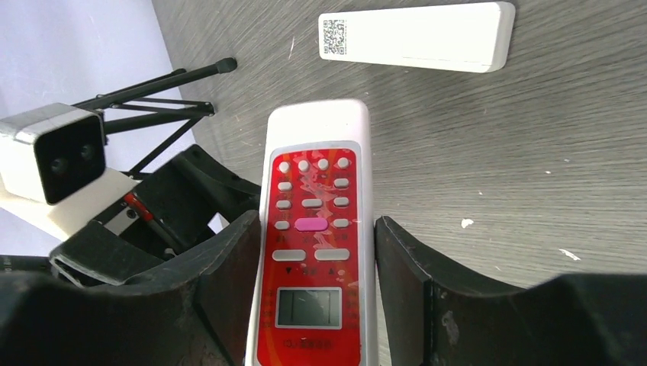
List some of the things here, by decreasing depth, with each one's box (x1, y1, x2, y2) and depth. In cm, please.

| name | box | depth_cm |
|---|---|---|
| black tripod | [74, 58, 237, 180] | 52.0 |
| white rectangular box | [318, 2, 515, 72] | 17.7 |
| white camera | [0, 104, 106, 205] | 16.1 |

